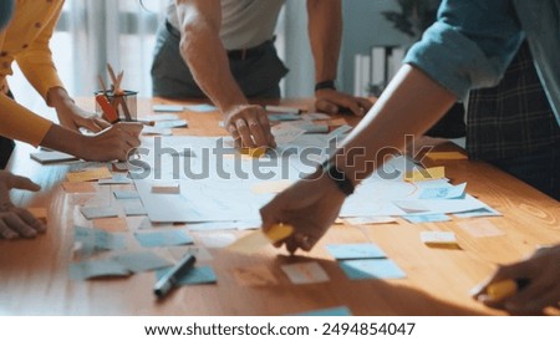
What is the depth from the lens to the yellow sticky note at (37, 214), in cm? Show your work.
Opposite edges: (26, 208), (46, 222)
True span across the view ≈ 3.7 cm
Span in pixels = √((46 - 26)² + (222 - 208)²) = 24 px
Focal length ≈ 1270 px
Depth = focal length × true span / span in pixels = 1270 × 3.7 / 24 = 195.8 cm
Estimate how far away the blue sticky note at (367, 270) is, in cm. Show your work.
Opposite edges: (341, 269), (400, 268)
True span across the view ≈ 8.4 cm
Span in pixels = √((400 - 341)² + (269 - 268)²) = 59 px
Depth = focal length × true span / span in pixels = 1270 × 8.4 / 59 = 180.8 cm
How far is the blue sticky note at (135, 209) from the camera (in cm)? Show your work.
Opposite edges: (123, 208), (144, 208)
True span across the view ≈ 3.3 cm
Span in pixels = 144 - 123 = 21 px
Depth = focal length × true span / span in pixels = 1270 × 3.3 / 21 = 199.6 cm
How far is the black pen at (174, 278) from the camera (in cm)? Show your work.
Opposite edges: (194, 254), (155, 295)
True span across the view ≈ 7.8 cm
Span in pixels = √((194 - 155)² + (295 - 254)²) = 57 px
Depth = focal length × true span / span in pixels = 1270 × 7.8 / 57 = 173.8 cm
